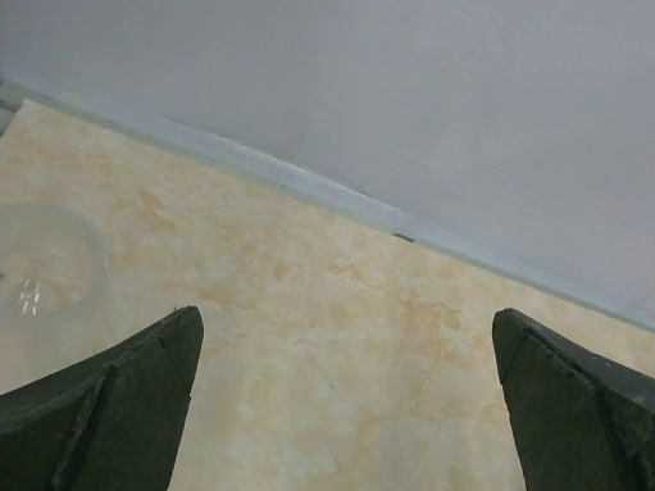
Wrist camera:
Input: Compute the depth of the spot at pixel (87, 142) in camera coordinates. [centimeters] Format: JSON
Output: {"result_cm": 46.1}
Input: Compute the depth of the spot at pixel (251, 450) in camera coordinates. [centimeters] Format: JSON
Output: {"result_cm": 40.0}
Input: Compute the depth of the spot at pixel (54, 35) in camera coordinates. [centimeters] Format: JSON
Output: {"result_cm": 43.8}
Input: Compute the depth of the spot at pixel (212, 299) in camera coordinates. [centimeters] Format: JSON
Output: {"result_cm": 44.4}
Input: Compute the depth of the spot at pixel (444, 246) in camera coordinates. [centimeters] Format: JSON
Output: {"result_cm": 59.9}
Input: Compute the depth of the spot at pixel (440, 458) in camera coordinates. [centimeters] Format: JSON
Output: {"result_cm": 46.7}
